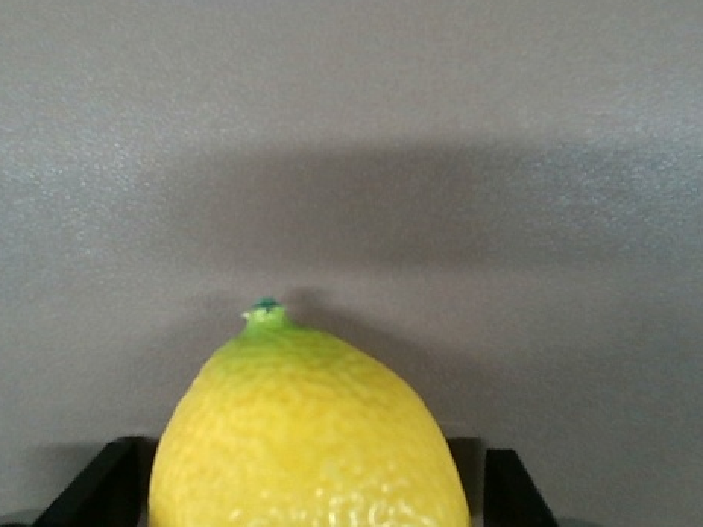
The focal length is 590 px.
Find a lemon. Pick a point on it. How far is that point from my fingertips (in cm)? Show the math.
Where the fingertips would meet: pixel (312, 476), depth ≈ 16.4 cm
Lemon: pixel (305, 491), depth ≈ 9.5 cm
Forward = object depth - fingertip depth = 9.5 - 16.4 = -6.9 cm
Right of the fingertips ≈ 0.3 cm
Down from the fingertips ≈ -2.4 cm
Total distance = √(forward² + right² + down²) = √((-6.9)² + 0.3² + (-2.4)²) = 7.3 cm
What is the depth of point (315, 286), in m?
0.141
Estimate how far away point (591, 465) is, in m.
0.150
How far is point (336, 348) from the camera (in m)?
0.120
